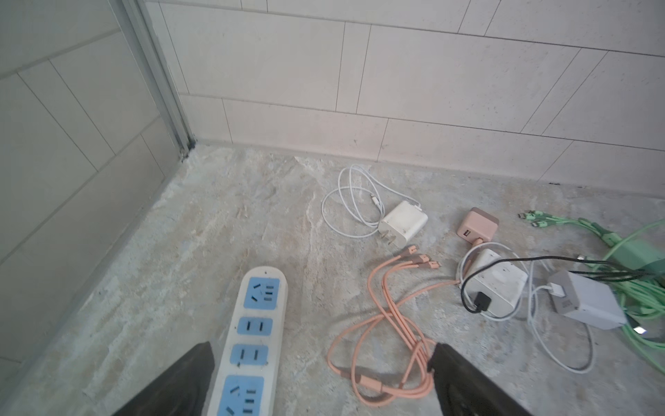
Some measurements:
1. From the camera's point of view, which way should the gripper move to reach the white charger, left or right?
Right.
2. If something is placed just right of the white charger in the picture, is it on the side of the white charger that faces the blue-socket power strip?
No.
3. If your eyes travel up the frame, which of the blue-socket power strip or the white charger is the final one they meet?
The white charger.
